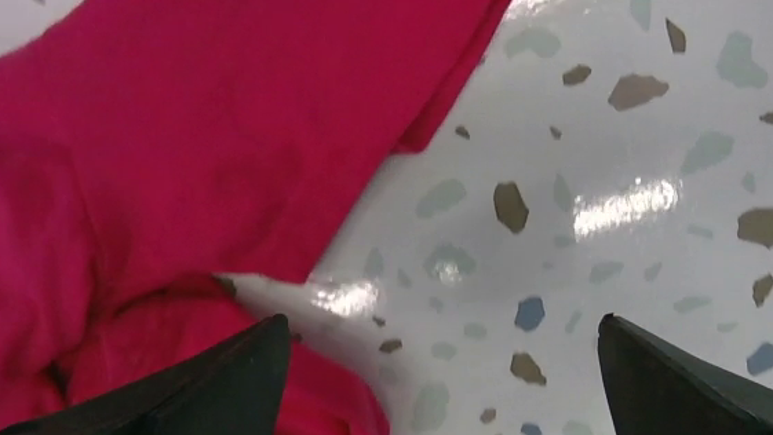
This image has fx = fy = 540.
Q: How far forward until the jaws are level with the shirt seen at (203,132) (mm)?
A: ~80 mm.
Q: Does aligning the hand with the shirt seen at (203,132) involve moving right?
A: No.
